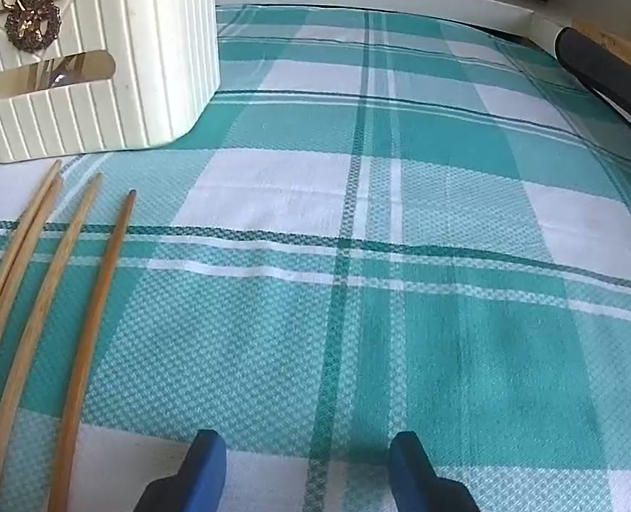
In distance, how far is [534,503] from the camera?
0.10m

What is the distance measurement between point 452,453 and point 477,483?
0.01 m

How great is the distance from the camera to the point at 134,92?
223 millimetres

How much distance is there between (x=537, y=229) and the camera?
20.4cm

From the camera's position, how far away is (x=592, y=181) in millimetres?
251

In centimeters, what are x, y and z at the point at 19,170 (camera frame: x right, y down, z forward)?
(-19.3, -6.4, 24.1)

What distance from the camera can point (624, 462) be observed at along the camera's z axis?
11.2cm

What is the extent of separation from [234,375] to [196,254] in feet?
0.20

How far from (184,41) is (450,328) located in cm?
21.2

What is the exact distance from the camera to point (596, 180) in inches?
10.00

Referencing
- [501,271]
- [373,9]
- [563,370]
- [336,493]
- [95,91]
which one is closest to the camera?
[336,493]

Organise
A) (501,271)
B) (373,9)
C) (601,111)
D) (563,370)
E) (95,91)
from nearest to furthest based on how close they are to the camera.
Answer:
(563,370) < (501,271) < (95,91) < (601,111) < (373,9)

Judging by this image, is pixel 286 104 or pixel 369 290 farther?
pixel 286 104

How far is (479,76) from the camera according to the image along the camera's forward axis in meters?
0.39

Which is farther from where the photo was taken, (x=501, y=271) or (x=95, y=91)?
(x=95, y=91)

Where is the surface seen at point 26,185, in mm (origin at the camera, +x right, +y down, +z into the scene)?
(-173, -50, 225)

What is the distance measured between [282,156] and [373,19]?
0.41 meters

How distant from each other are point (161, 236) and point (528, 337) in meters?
0.16

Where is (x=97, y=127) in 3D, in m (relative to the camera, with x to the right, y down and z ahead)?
(-0.129, -0.082, 0.237)

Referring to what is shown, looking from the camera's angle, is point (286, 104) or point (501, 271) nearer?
point (501, 271)

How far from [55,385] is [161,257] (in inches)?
2.71

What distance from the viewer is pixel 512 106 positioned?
0.34 metres

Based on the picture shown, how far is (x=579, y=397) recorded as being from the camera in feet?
0.43
